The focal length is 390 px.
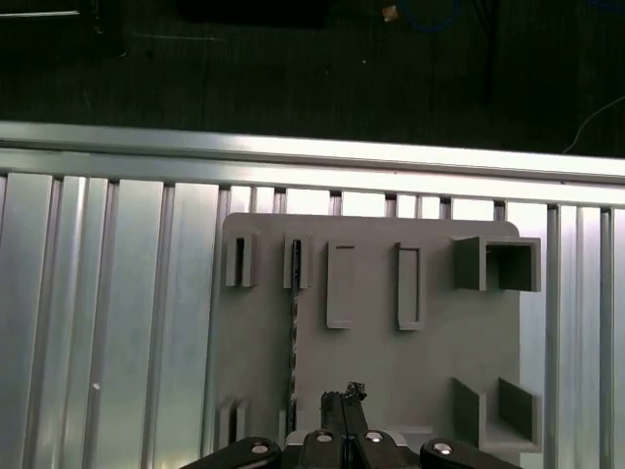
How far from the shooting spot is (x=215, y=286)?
270 mm

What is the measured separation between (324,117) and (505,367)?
94.6cm

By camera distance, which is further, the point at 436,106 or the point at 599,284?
the point at 436,106

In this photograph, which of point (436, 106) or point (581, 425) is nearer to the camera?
point (581, 425)

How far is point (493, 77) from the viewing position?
112.8 cm

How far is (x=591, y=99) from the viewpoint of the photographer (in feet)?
3.74

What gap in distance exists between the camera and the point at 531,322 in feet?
0.90

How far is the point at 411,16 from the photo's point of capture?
1.14 metres

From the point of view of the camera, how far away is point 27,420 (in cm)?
26.2

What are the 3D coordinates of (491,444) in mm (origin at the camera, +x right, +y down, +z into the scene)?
(106, 120, 225)

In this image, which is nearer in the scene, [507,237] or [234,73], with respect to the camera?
[507,237]

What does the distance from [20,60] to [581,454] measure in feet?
4.84

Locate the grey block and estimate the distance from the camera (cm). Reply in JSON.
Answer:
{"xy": [391, 362], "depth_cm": 26.3}

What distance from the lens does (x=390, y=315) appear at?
0.27 m

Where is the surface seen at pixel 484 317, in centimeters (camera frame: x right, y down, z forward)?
(12.0, 5.4, 26.7)

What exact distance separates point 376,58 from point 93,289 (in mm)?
1077

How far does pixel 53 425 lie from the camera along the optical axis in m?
0.26

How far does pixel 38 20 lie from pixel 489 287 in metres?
1.40
